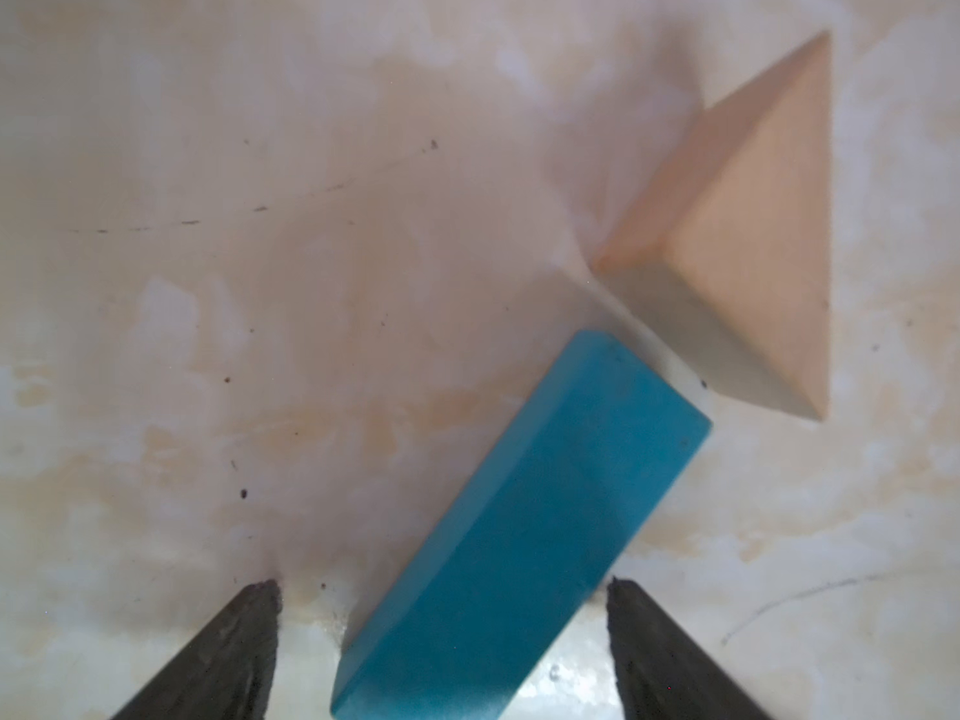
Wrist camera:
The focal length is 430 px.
Relative to the hand, does the blue bar at (534, 515) fall on the left or right?
Answer:
right
What's the image-vertical offset of the blue bar at (534, 515) from the gripper's line in the wrist camera? No need to be exact.
Answer:
up by 1 in
How far away does the blue bar at (534, 515) sit from the point where this was shot? No need to be exact.
Answer:
3 in
